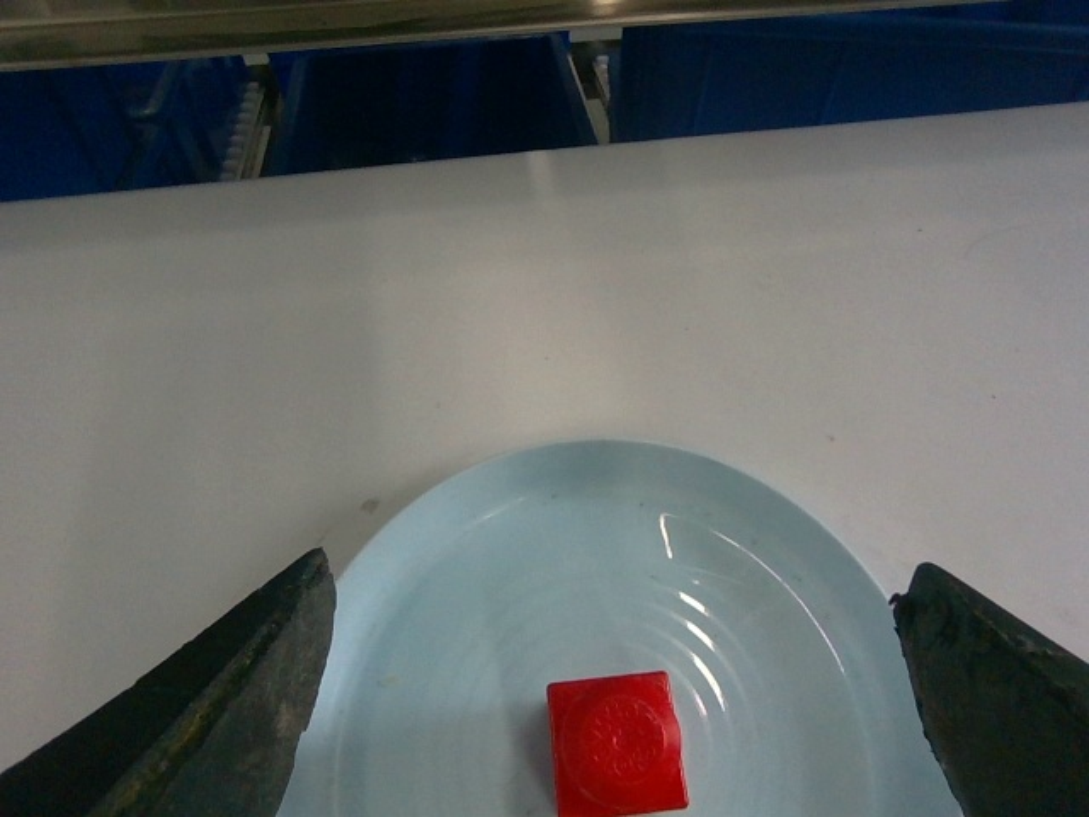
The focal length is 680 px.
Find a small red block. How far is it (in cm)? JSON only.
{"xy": [620, 744], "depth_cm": 15.0}
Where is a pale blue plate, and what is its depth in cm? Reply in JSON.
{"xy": [513, 683], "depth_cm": 20.4}
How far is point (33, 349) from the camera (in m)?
0.269
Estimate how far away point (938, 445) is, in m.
0.255
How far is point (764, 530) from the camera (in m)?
0.221
